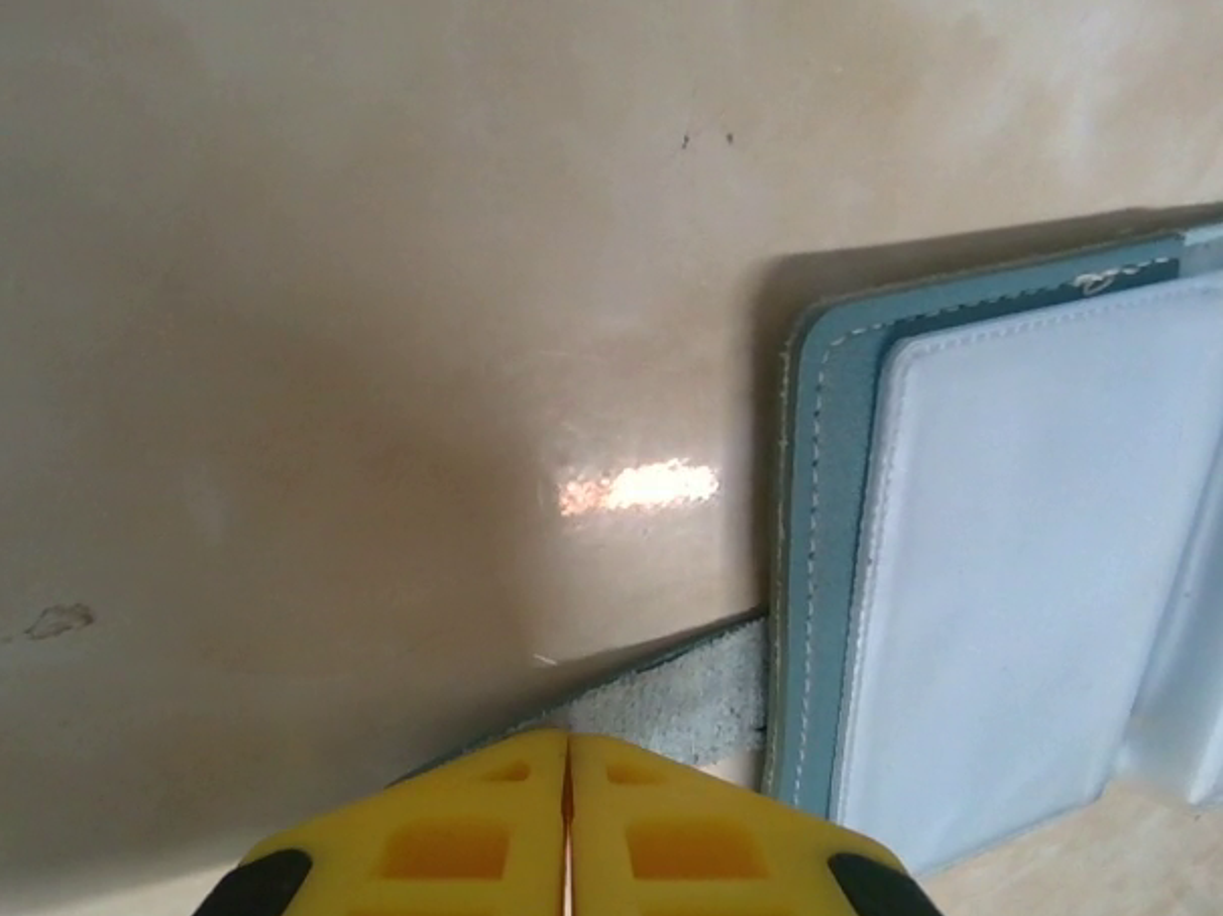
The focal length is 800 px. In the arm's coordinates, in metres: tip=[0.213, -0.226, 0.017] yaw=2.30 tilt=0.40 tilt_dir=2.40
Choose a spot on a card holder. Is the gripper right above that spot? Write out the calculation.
Card holder: at (991, 576)
Spot straight below the gripper: (552, 738)
Error right in the image: about 0.059 m
Error up in the image: about 0.016 m
Image right, in the arm's axes = (cos(yaw), sin(yaw)) = (cos(2.30), sin(2.30)) = (-0.666, 0.746)
Image up, in the arm's axes = (-sin(yaw), cos(yaw)) = (-0.746, -0.666)
Move = error right * image right + error up * image up = 0.059 * (-0.666, 0.746) + 0.016 * (-0.746, -0.666) = (-0.051, 0.033) m
New position = tip + move = (0.213, -0.226) + (-0.051, 0.033) = (0.162, -0.193) m
Distance to move = sqrt((-0.051)^2 + 0.033^2) = 0.061 m
Lined up (within 0.02 m)? 0.061 >= 0.02, so no
